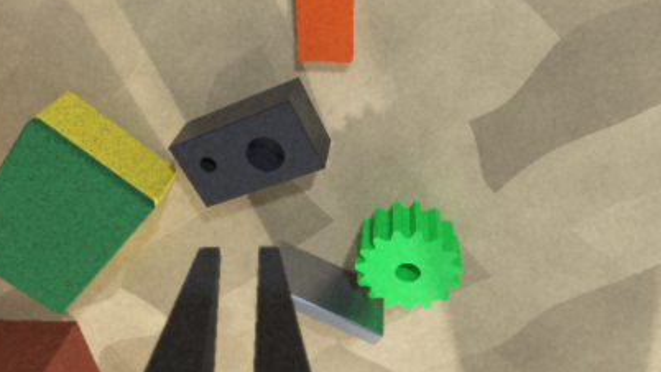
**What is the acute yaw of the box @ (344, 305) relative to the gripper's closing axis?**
About 23 deg

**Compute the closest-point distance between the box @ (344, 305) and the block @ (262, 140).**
About 1.8 in

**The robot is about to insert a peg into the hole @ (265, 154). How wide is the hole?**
About 0.7 in

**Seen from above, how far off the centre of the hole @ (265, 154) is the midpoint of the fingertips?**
About 1.4 in

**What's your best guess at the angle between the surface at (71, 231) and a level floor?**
About 0 deg

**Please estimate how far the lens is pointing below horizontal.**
About 56 deg

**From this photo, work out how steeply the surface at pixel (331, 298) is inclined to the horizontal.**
About 90 deg

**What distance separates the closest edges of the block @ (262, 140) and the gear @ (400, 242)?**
About 1.7 in

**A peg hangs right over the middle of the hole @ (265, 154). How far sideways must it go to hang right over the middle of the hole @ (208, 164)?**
About 1.1 in

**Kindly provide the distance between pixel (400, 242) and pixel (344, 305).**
About 1.8 in

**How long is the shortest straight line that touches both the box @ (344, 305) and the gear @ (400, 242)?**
About 0.3 in

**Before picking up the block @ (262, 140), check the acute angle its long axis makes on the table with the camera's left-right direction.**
About 24 deg

